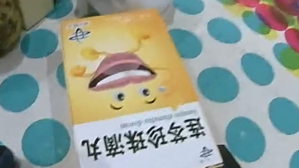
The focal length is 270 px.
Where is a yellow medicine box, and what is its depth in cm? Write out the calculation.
Pixel: (128, 98)
Opposite edges: (70, 115), (194, 88)
Span in the image = √((194 − 70)² + (115 − 88)²) = 127 px
True span ≈ 5.0 cm
Distance = focal length × true span ÷ span in the image = 270 × 5.0 ÷ 127 = 10.6 cm
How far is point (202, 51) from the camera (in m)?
0.159
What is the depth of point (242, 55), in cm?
15.7
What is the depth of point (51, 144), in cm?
12.4
